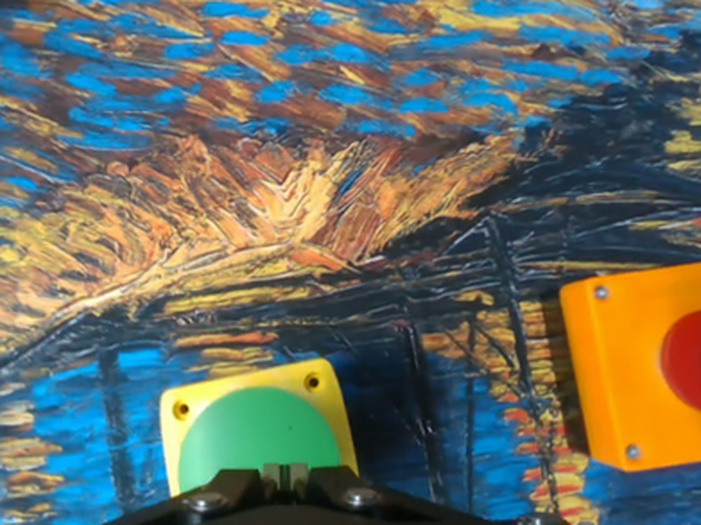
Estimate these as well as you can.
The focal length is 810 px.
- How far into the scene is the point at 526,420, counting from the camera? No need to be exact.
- Approximately 15 inches.
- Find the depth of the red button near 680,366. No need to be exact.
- 12 inches or so.
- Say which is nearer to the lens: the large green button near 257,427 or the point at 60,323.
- The large green button near 257,427 sits closer.
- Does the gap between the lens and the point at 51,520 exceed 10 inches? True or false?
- True.
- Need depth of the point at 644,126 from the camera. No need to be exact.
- 16 inches.
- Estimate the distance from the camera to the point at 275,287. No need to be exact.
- About 15 inches from the camera.
